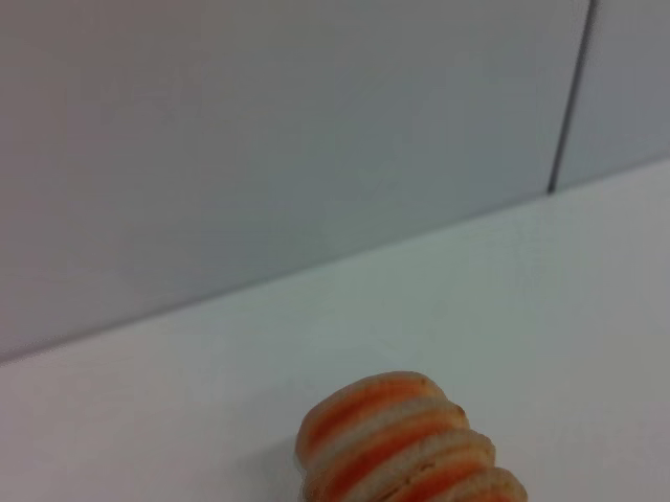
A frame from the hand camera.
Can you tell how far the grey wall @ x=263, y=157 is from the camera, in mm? That's 240 millimetres.
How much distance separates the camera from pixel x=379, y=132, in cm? The depth is 25.2 centimetres.
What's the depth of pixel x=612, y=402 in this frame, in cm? It's roughly 23.0 centimetres from the lens.
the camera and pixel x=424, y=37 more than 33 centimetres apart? No
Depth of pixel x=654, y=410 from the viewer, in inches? It's 8.9 inches away.
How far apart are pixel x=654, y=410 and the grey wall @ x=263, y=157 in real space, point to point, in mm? 167 millimetres or so.
